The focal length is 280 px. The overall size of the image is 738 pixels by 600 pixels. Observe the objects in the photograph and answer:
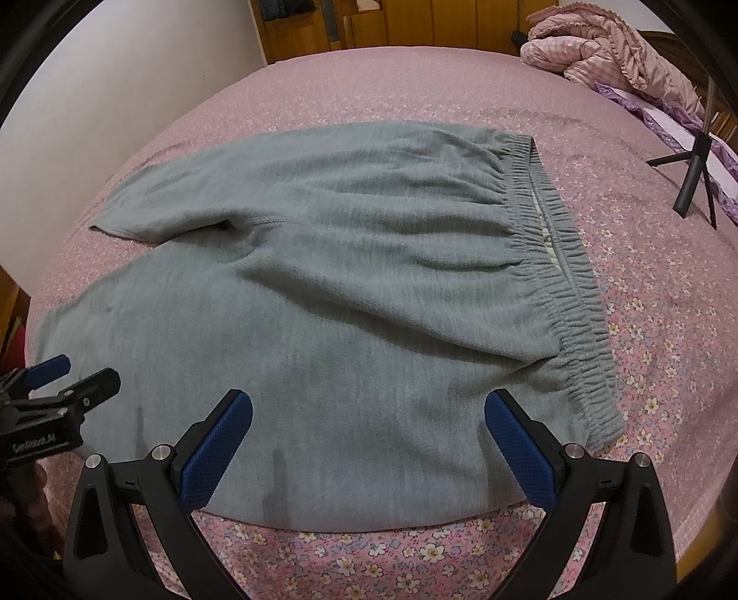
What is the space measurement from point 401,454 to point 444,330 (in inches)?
2.44

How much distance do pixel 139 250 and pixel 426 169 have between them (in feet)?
0.927

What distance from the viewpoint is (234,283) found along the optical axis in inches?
6.48

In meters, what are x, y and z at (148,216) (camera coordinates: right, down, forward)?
(-0.254, -0.108, 0.239)

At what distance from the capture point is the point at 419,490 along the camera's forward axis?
9.9 cm

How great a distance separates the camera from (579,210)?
18.0 centimetres

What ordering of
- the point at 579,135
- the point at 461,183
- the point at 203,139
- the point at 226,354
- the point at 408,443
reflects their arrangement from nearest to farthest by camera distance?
the point at 408,443 < the point at 226,354 < the point at 461,183 < the point at 579,135 < the point at 203,139

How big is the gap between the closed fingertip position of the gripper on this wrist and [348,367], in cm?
1.5

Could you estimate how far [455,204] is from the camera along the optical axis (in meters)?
0.181

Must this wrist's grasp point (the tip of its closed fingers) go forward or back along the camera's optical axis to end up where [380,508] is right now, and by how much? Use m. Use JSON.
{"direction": "back", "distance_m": 0.032}

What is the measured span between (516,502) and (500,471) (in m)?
0.018

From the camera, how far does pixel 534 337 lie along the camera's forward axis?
12.7 cm

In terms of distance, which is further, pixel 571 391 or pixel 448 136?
pixel 448 136

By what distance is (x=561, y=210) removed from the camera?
0.174 metres

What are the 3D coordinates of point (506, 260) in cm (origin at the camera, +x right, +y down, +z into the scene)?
(8.1, -3.0, 15.2)

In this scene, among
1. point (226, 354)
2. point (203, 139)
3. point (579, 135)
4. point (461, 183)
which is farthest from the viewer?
point (203, 139)

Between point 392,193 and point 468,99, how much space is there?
30.3 cm

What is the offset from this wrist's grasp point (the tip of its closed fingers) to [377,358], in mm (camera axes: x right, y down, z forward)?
(3, -14, 3)

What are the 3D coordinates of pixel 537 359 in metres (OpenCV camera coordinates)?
(0.084, 0.024, 0.122)

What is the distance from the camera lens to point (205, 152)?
309 mm

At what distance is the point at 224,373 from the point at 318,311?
0.202 ft

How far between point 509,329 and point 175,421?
187mm

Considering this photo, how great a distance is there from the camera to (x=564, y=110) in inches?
12.67

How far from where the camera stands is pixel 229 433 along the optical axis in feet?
0.275

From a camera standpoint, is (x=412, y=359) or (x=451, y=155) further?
(x=451, y=155)

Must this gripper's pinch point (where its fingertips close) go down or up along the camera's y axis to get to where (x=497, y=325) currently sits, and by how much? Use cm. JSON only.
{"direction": "up", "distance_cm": 2.9}

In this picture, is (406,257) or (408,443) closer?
(408,443)
